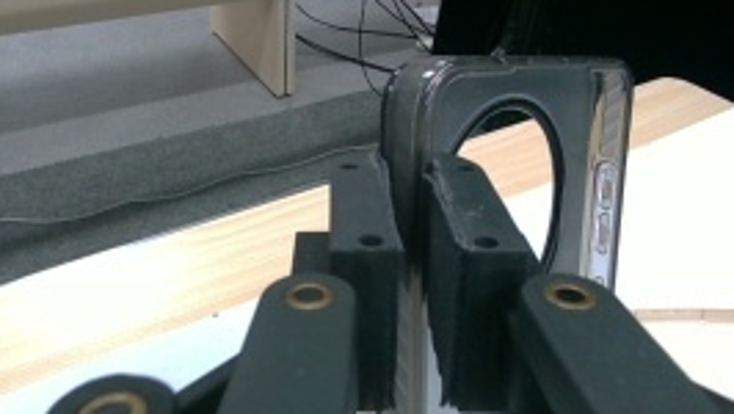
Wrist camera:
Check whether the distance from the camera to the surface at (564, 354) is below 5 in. yes
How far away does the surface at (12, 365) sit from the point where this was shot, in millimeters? Roughly 333 mm from the viewpoint.
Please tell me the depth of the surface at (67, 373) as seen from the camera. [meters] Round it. About 0.31 m.
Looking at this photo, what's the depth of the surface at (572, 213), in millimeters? 143 mm from the camera.
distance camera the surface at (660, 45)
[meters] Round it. Maybe 1.26 m.
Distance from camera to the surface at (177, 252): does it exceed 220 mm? yes
